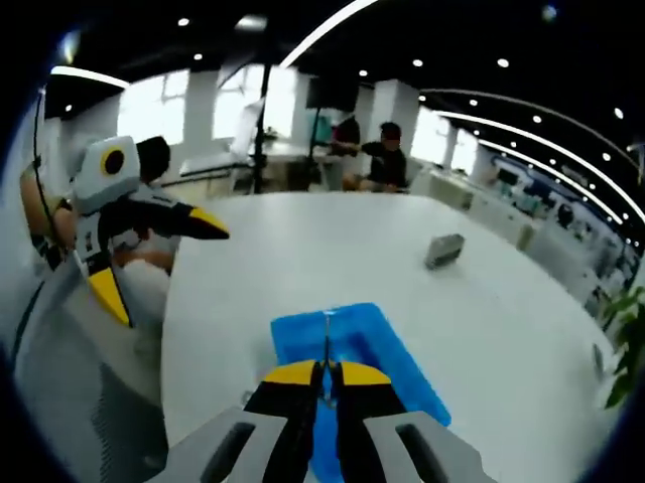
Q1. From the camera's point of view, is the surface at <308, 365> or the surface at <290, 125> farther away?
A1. surface at <290, 125>

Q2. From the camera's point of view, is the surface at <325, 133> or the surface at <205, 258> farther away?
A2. surface at <325, 133>

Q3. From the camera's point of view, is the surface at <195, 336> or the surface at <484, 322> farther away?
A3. surface at <484, 322>

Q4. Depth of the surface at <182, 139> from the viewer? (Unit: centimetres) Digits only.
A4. 281.3

